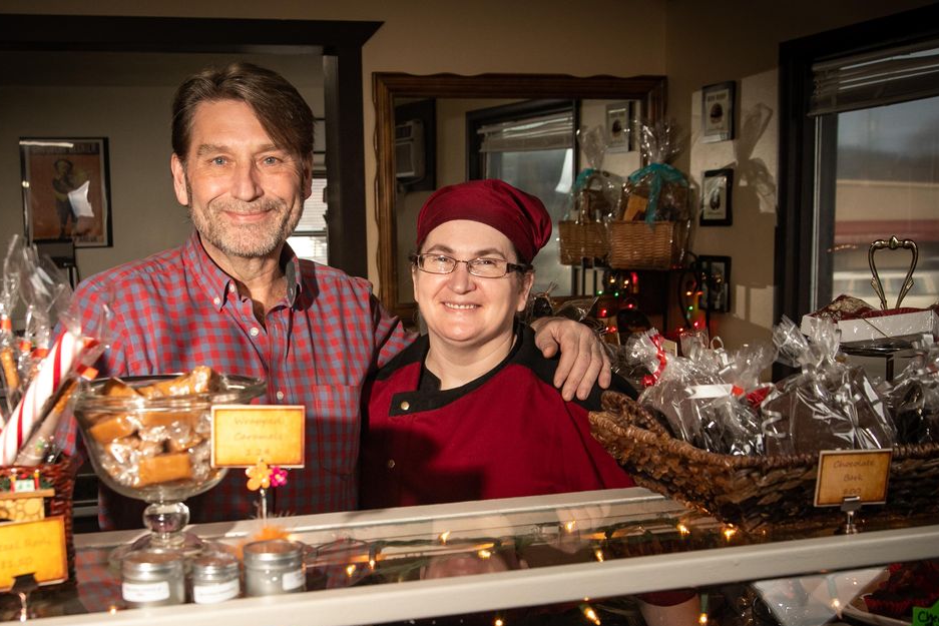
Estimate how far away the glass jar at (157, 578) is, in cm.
106.8
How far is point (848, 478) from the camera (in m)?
1.31
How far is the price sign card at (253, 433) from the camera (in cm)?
113.0
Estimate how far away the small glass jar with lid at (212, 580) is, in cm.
107.5
